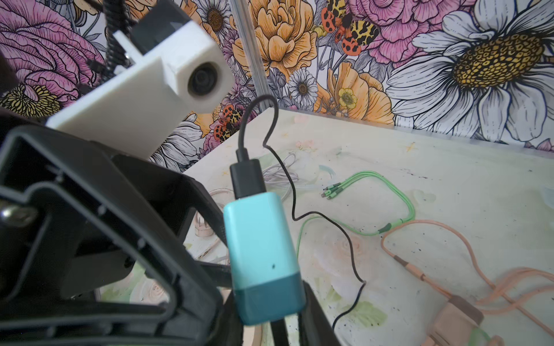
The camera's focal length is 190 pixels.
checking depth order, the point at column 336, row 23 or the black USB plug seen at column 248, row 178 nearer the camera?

black USB plug seen at column 248, row 178

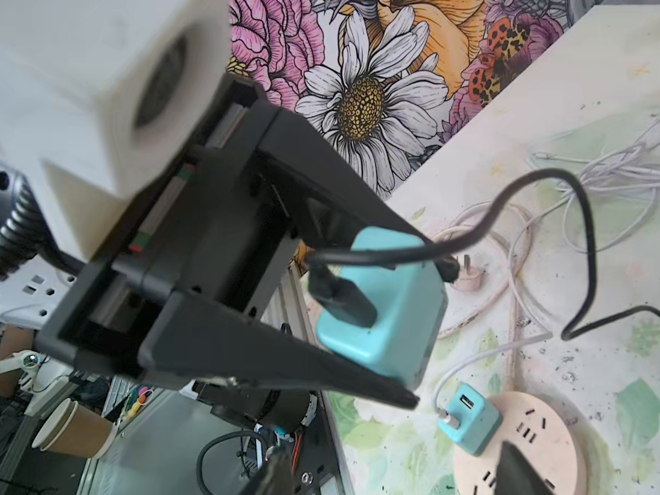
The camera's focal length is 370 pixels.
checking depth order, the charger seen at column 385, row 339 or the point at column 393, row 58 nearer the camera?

charger seen at column 385, row 339

